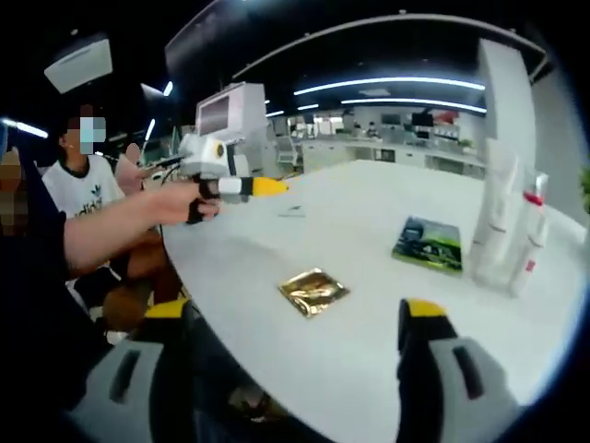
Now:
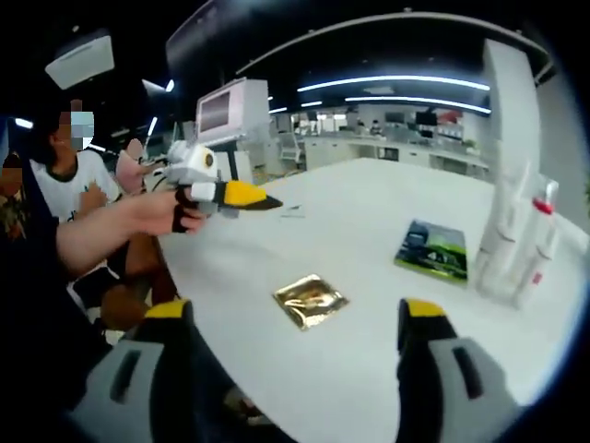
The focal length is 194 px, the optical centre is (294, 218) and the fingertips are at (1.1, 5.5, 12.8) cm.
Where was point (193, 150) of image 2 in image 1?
[205, 143]
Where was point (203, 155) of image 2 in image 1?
[214, 146]
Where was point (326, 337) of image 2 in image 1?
[330, 326]
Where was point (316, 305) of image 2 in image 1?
[319, 295]
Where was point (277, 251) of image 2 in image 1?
[280, 247]
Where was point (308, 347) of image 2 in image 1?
[312, 335]
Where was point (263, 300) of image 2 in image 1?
[268, 292]
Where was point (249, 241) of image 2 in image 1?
[253, 238]
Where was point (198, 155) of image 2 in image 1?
[210, 147]
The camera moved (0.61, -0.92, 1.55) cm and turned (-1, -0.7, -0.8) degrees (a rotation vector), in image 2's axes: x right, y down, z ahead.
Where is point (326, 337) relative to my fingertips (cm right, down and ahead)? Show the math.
Match in image 1: (330, 326)
Lens distortion: too large to triangulate
Depth ≈ 15.5 cm
Right of the camera ≈ 3.0 cm
Down from the camera ≈ 11.1 cm
From the fingertips = (right, down, depth) − fingertips = (3.0, 11.1, 15.5) − (1.1, 5.5, 12.8) = (1.9, 5.6, 2.7) cm
Would closing now pinch that exact spot? no
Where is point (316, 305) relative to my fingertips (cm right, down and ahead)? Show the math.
Match in image 1: (319, 295)
Lens distortion: too large to triangulate
Depth ≈ 19.2 cm
Right of the camera ≈ 2.3 cm
Down from the camera ≈ 9.3 cm
From the fingertips = (right, down, depth) − fingertips = (2.3, 9.3, 19.2) − (1.1, 5.5, 12.8) = (1.2, 3.8, 6.4) cm
Would closing now pinch that exact spot? no
